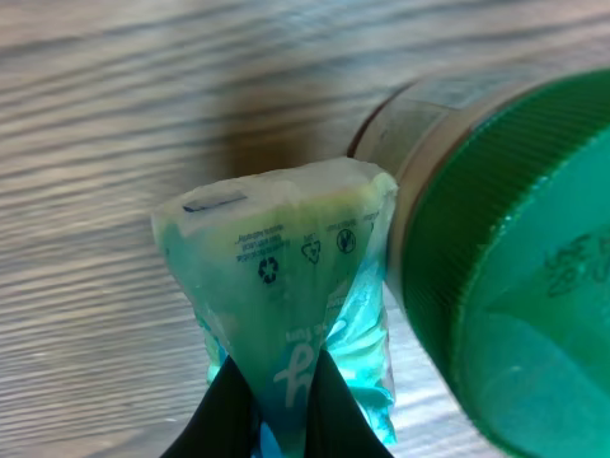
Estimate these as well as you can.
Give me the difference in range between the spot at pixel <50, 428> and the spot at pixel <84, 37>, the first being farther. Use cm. About 5.0 cm further away.
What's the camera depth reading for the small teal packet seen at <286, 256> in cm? Approximately 7.5 cm.
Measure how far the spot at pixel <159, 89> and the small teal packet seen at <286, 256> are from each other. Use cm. approx 8.0 cm
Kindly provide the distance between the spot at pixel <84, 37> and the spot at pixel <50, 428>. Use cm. Looks like 15.8 cm.
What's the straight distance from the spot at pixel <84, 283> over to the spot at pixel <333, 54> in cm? It's about 11.6 cm.
